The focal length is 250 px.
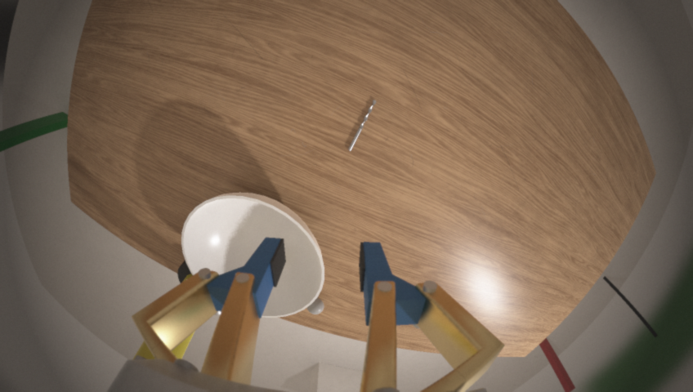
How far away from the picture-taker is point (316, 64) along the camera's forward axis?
0.773 ft

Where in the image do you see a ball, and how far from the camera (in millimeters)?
(317,306), 338 millimeters

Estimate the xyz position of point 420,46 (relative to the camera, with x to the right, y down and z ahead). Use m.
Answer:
(0.079, -0.160, 0.227)

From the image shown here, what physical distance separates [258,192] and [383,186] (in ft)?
0.491

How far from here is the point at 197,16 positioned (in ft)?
0.665

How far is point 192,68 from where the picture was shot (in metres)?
0.229

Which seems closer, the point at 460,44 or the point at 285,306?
the point at 460,44

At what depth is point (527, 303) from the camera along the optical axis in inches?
15.44

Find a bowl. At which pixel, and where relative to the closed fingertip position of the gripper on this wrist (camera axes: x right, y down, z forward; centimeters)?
[240, 234], offset (-13.1, 2.7, 20.2)

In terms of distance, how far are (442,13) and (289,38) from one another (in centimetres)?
17.0

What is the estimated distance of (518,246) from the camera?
13.02 inches

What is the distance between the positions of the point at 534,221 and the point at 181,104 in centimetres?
52.4

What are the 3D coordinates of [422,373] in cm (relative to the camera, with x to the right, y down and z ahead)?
(77.9, 183.2, 204.2)

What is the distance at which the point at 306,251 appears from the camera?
303 mm

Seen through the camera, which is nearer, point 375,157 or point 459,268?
point 375,157

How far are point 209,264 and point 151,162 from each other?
0.165 metres

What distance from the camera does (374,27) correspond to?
219 millimetres

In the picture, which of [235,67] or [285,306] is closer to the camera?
[235,67]

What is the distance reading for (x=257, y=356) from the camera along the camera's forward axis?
1883mm
